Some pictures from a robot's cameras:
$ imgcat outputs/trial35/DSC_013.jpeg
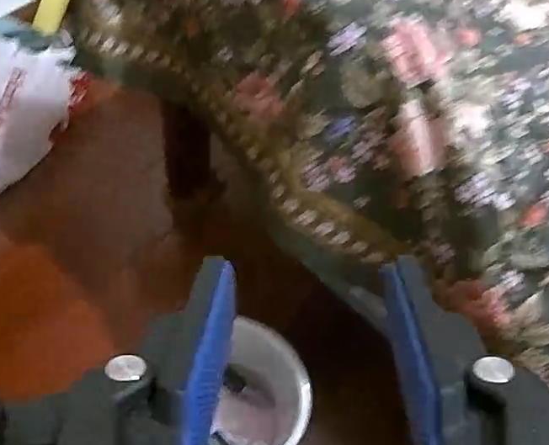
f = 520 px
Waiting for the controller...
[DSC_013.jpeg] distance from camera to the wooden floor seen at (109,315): 73.8 cm
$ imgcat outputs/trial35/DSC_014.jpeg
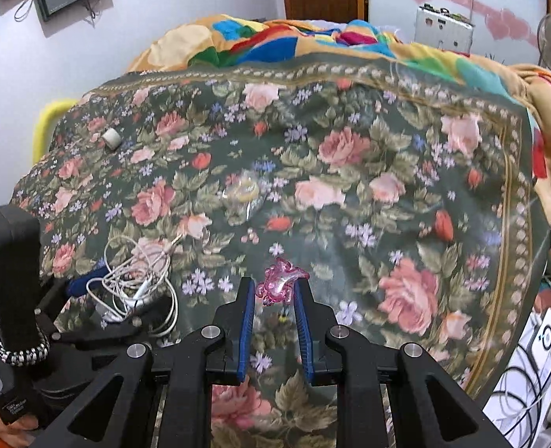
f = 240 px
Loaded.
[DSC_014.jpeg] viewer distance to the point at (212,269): 19.3 cm
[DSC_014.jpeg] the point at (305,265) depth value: 18.6 cm
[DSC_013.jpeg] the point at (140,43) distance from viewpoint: 51.9 cm
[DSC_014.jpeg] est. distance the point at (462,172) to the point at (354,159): 12.5 cm
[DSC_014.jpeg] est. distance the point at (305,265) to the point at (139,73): 59.4 cm
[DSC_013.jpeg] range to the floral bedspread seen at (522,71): 40.9 cm
